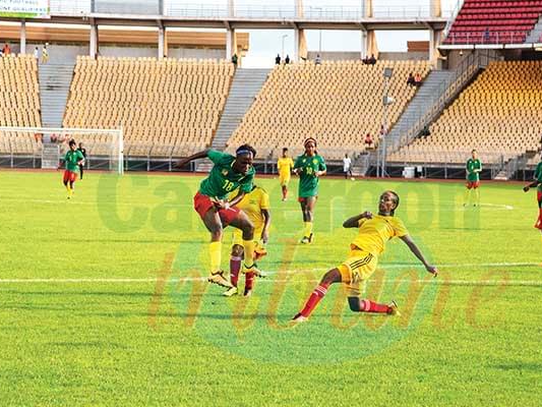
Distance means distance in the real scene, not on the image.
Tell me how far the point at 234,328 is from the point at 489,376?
2.88 meters

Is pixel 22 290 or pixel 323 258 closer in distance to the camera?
pixel 22 290

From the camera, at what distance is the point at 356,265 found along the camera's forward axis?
1044 cm

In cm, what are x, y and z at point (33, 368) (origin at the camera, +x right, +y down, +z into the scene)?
(-186, 129, 891)

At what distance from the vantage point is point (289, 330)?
35.2 feet

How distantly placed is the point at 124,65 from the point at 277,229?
55733 mm

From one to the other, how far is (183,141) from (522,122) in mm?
20719

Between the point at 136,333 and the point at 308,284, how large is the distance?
4.23 metres

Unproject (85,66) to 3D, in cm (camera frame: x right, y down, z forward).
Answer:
(-1266, -936, 7808)

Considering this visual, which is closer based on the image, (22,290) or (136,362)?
(136,362)

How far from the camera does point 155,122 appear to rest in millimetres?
72424

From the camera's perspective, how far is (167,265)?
54.1ft

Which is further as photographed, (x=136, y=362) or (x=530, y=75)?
(x=530, y=75)

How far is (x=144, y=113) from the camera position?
73.3 meters

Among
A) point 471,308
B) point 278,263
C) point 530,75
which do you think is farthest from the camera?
point 530,75

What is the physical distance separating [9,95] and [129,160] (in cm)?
1059

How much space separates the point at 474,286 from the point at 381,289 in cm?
129

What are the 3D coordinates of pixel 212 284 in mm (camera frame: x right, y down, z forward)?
(-738, 1012, 14237)

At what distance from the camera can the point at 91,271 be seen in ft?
50.8

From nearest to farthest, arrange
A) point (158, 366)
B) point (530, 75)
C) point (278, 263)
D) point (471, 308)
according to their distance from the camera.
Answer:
point (158, 366), point (471, 308), point (278, 263), point (530, 75)

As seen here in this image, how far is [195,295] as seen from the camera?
13.2 m

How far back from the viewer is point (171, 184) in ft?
163

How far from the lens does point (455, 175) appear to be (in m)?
60.8
